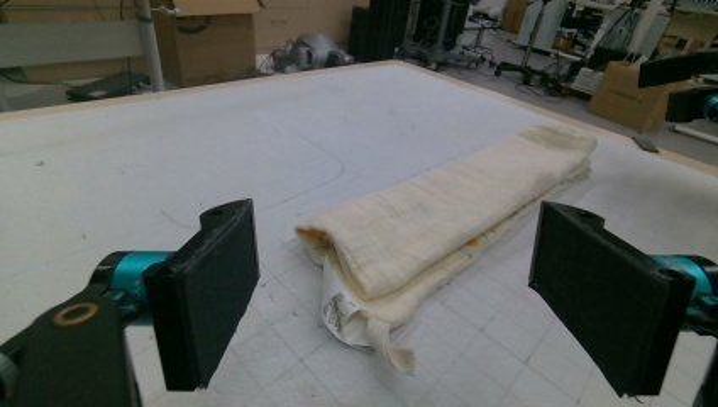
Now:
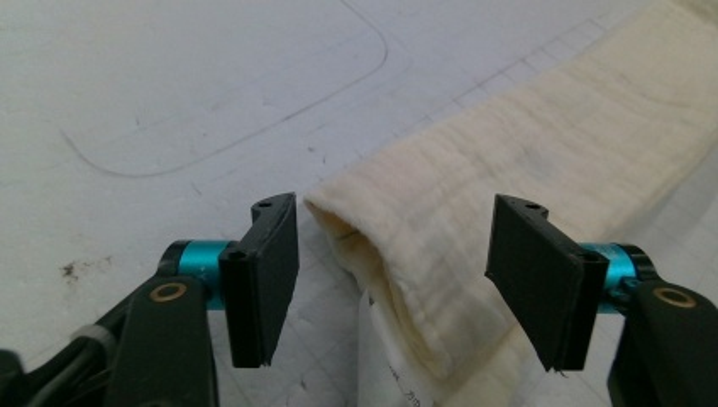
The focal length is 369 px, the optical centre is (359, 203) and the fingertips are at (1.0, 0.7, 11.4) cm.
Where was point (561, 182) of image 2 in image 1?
[436, 216]
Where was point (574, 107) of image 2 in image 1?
[448, 185]
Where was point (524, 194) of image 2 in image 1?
[416, 223]
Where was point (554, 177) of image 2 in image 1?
[433, 214]
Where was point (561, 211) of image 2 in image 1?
[436, 228]
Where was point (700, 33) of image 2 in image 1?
[533, 149]
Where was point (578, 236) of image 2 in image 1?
[443, 237]
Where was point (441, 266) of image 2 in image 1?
[366, 249]
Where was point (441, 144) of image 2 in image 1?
[369, 202]
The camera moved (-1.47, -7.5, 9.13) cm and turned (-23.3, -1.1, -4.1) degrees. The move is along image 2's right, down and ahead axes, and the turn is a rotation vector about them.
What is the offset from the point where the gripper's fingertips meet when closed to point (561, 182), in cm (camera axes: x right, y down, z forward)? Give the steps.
Same point in image 1: (436, 216)
Lens distortion: small
Without the rotation = (436, 216) rotated by (23.3, 1.1, 4.1) degrees = (454, 66)
Shift in y = 66 − 182 = -116 px
Pixels from centre = 66 − 203 = -137 px
Depth = (focal length × move down − pixels from centre × move ahead) ÷ shift = (369 × (-7.5) − (-137) × 9.13) ÷ (-116) = (-2767.5 − (-1250.81)) ÷ (-116) = -1516.69 ÷ (-116) = 13.1 cm
Right of the camera = (x − centre x) × depth ÷ focal length = (561 − 359) × 13.1 ÷ 369 = 7.2 cm
Down from the camera = (y − centre y) × depth ÷ focal length = (182 − 203) × 13.1 ÷ 369 = -0.7 cm
Offset = (right, down, depth) − fingertips = (7.2, -0.7, 13.1) − (1.0, 0.7, 11.4) = (6.2, -1.4, 1.7) cm
Between the fingers? no
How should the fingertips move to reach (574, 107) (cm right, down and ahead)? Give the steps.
Same point in image 1: (448, 185)
Lens distortion: small
Without the rotation = (448, 185) rotated by (23.3, 1.1, 4.1) degrees = (473, 30)
Shift in x = 473 − 574 = -101 px
Pixels from centre = 473 − 359 = 114 px
Depth = (focal length × move right − pixels from centre × move ahead) ÷ shift = (369 × (-1.47) − 114 × 9.13) ÷ (-101) = (-542.43 − 1040.82) ÷ (-101) = -1583.25 ÷ (-101) = 15.7 cm
Right of the camera = (x − centre x) × depth ÷ focal length = (574 − 359) × 15.7 ÷ 369 = 9.1 cm
Down from the camera = (y − centre y) × depth ÷ focal length = (107 − 203) × 15.7 ÷ 369 = -4.1 cm
Offset = (right, down, depth) − fingertips = (9.1, -4.1, 15.7) − (1.0, 0.7, 11.4) = (8.1, -4.8, 4.3) cm
Between the fingers? no
